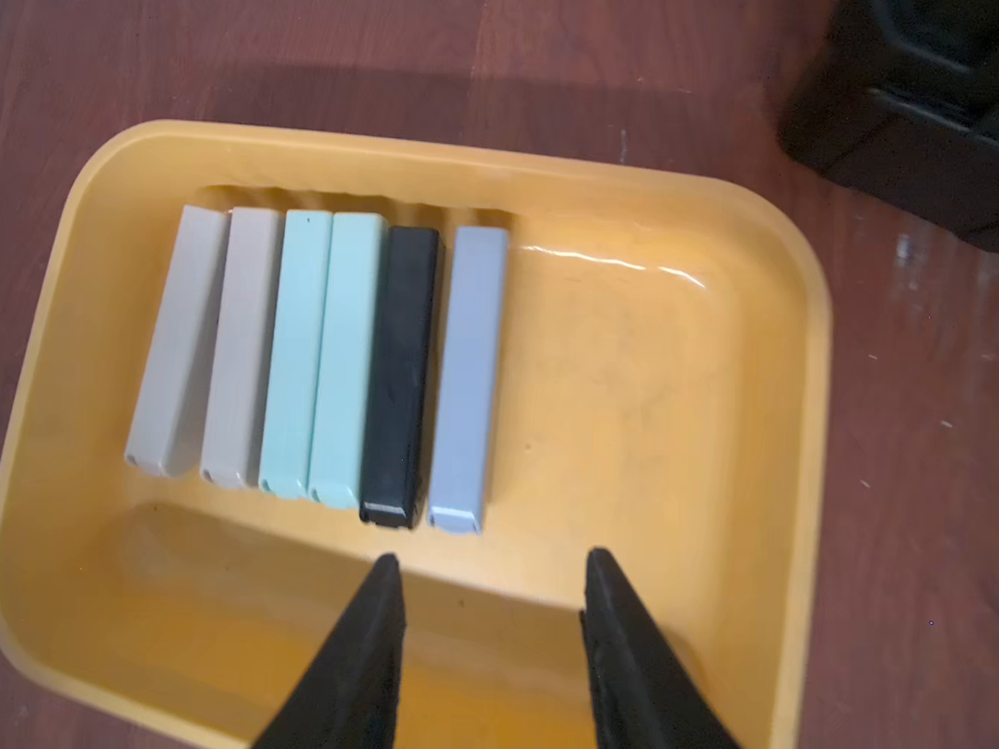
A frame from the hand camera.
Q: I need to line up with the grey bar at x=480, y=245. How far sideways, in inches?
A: left by 0.5 in
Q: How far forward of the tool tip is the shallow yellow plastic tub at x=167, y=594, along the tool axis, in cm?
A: ~11.9 cm
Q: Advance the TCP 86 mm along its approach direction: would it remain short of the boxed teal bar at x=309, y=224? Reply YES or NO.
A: YES
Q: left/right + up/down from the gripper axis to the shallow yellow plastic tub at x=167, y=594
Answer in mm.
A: left by 193 mm / down by 178 mm
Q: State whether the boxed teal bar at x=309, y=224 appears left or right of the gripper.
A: left
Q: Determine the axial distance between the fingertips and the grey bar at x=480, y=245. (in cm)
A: ~17.2 cm
